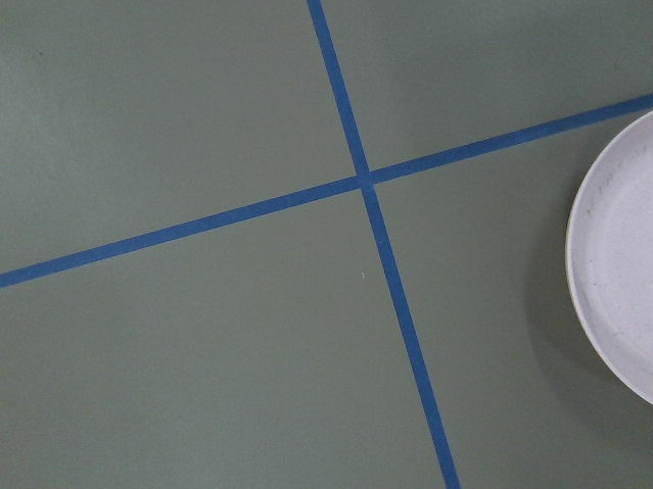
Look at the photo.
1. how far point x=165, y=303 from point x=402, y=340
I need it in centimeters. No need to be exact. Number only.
18
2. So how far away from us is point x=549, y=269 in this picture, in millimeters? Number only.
350
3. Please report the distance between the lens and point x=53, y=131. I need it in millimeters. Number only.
358
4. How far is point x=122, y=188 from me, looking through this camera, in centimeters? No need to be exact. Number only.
36
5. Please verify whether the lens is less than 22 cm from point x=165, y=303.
No.
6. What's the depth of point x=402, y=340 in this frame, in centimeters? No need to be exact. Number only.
35
